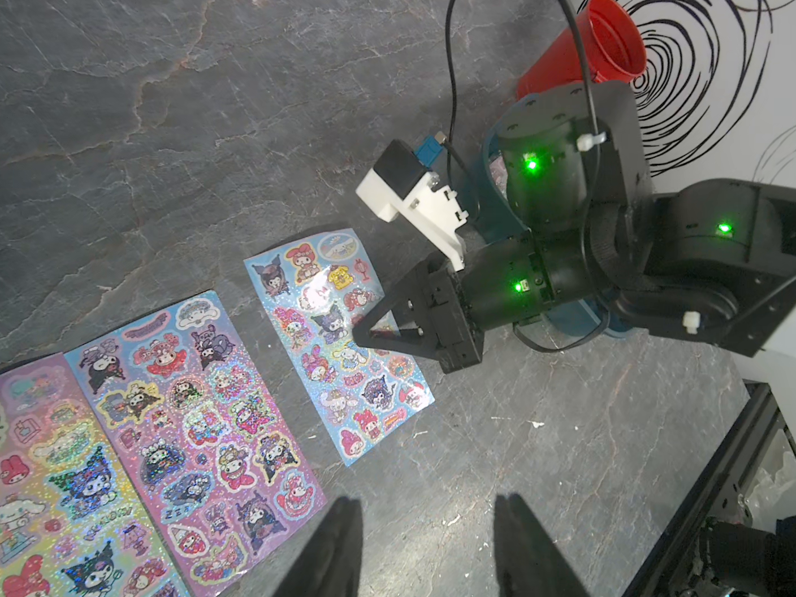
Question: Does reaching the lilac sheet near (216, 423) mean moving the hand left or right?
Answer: left

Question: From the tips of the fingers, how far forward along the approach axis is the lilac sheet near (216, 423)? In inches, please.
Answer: 5.2

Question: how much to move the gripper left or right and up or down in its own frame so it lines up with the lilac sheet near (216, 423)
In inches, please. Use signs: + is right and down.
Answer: [-5.6, 4.0]

